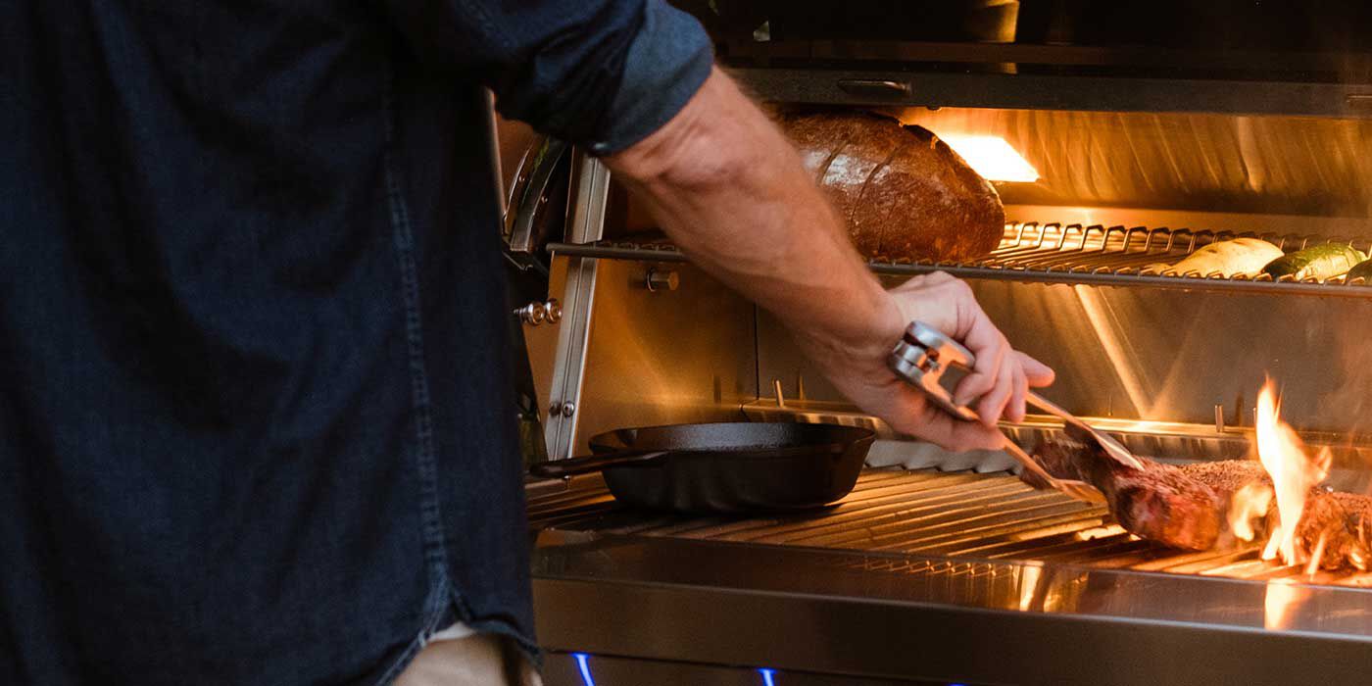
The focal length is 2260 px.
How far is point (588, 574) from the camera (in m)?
2.103
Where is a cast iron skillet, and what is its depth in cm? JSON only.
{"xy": [724, 464], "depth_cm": 223.9}
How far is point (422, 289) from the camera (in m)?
1.610
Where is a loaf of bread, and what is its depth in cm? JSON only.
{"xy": [898, 185], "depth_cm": 243.2}
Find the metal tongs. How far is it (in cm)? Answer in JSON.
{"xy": [951, 354], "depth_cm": 180.2}
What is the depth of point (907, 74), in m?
2.302
